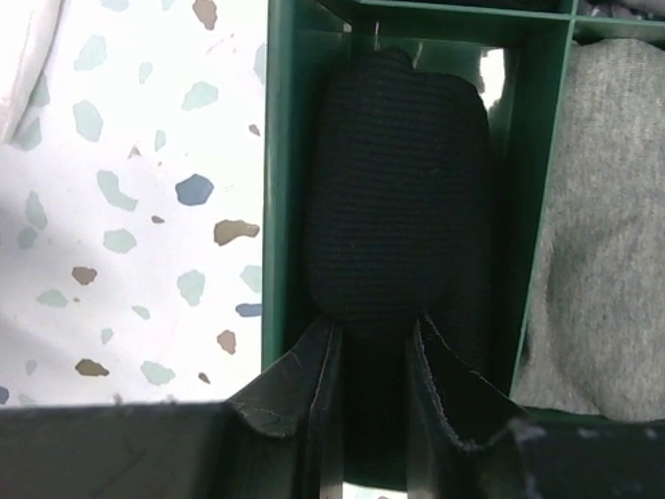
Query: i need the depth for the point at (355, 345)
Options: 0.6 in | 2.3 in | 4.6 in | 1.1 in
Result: 4.6 in
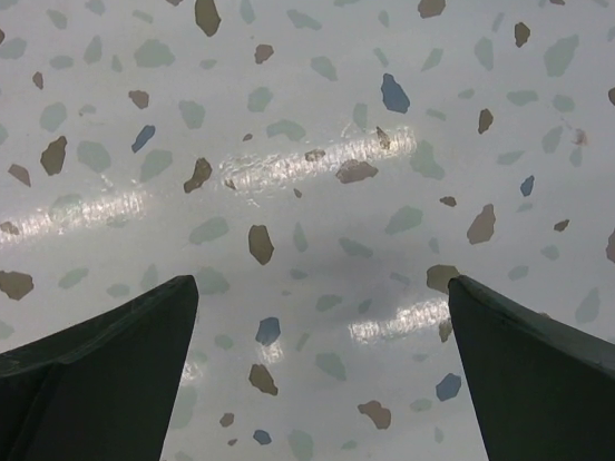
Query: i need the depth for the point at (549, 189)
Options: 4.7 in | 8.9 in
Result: 8.9 in
